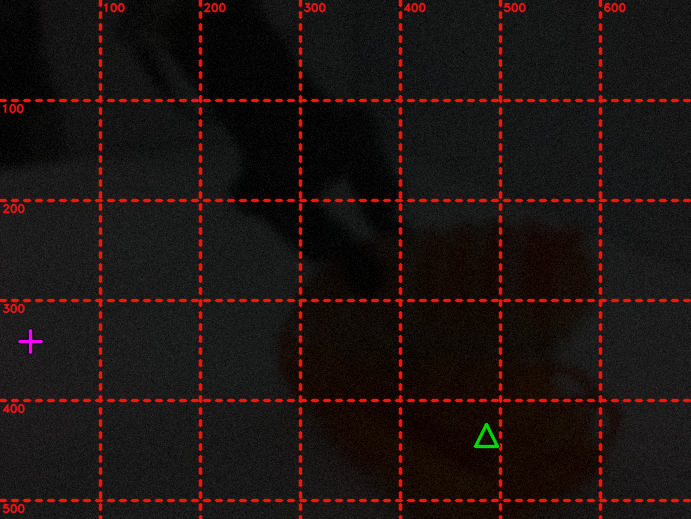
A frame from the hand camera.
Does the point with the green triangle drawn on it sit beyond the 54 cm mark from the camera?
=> no
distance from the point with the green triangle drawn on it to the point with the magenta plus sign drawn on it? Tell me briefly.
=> ~29.4 cm
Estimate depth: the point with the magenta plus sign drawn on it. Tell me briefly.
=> Somewhere near 42.4 cm.
